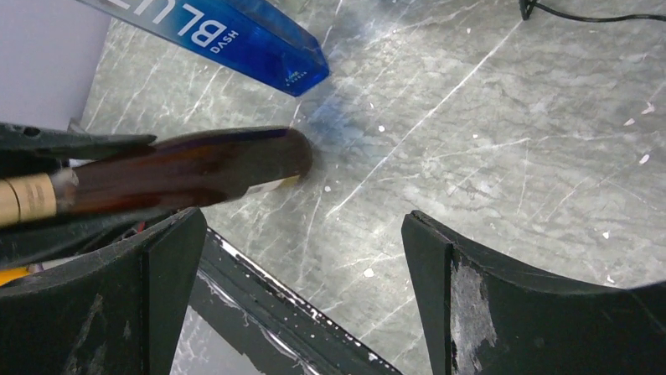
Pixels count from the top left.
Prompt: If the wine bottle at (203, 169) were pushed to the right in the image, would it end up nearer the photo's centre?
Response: yes

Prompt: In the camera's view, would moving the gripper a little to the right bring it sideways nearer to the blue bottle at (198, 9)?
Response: no

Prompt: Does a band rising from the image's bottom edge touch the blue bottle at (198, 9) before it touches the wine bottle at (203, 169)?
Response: no

